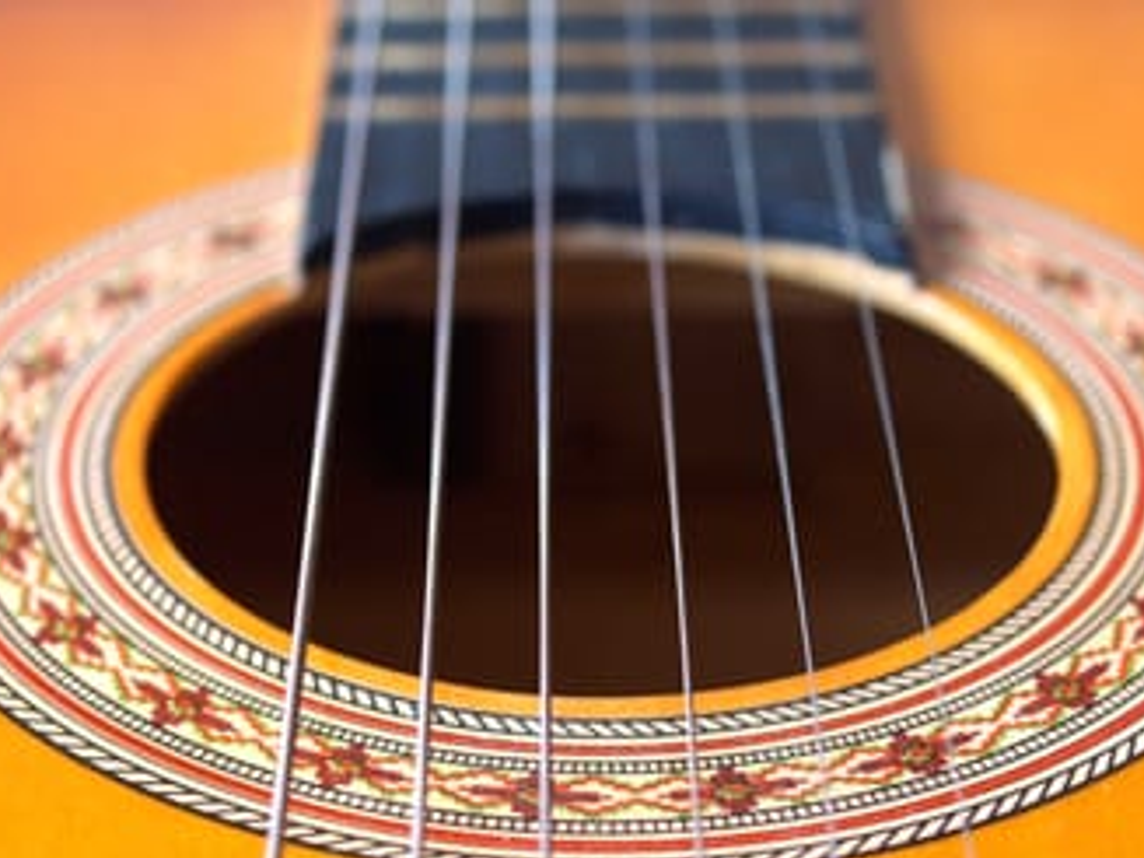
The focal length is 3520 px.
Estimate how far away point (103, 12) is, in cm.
37.6
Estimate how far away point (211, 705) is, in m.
0.29
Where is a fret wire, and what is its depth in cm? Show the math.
Position in the image: (610, 106)
Endpoints: (330, 113), (876, 106)
Size in pixels = sqrt((876 - 330)^2 + (113 - 106)^2) = 546 px
True size ≈ 5.6 cm
Distance = focal length * true size / size in pixels = 3520 * 5.6 / 546 = 36.1 cm
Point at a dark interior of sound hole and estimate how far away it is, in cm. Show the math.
Position in the image: (603, 481)
Endpoints: (148, 474), (1051, 488)
Size in pixels = sqrt((1051 - 148)^2 + (488 - 474)^2) = 903 px
True size ≈ 8.8 cm
Distance = focal length * true size / size in pixels = 3520 * 8.8 / 903 = 34.3 cm
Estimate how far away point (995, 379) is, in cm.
33.6
